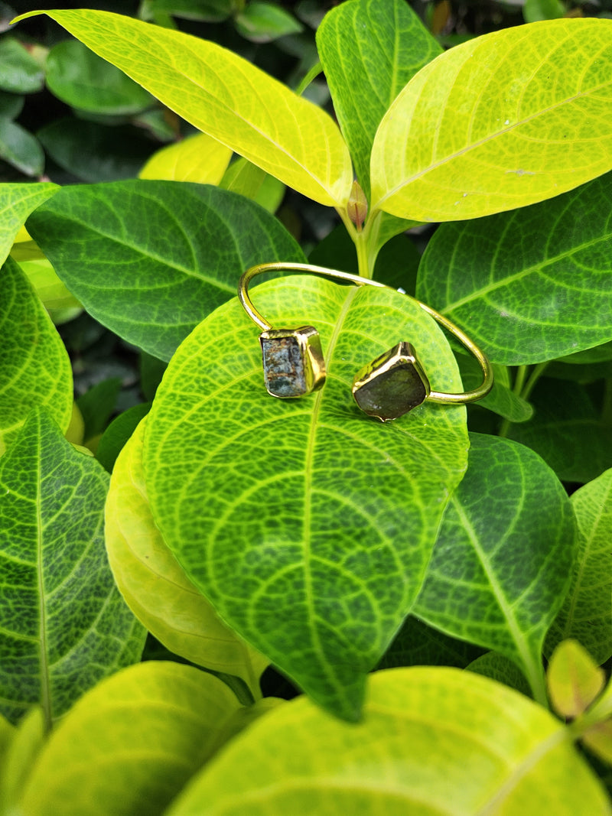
Give me the depth of the bracelet band. Answer in a sentence.
Answer: It's about 7.6 inches away.
Check the length of the curved gold wire. Tell me briefly.
Answer: Best guess, 2.7 inches.
wondering how long the yellow-green leaf near (x=224, y=100) is
Answer in a sentence.
Answer: It measures roughly 3.7 inches.
What width must the gripper clear to close on the gemstone near (x=391, y=384)? Tell me briefly.
Answer: Close to 0.6 inches.
Of the gemstone near (x=391, y=384) and the yellow-green leaf near (x=224, y=100), which sits deeper in the scene? Answer in a sentence.
Answer: The yellow-green leaf is the farther one.
Checking: how far is the yellow-green leaf near (x=224, y=100) from the bracelet band near (x=373, y=379)? Tell me briefly.
Answer: Somewhere around 3.4 inches.
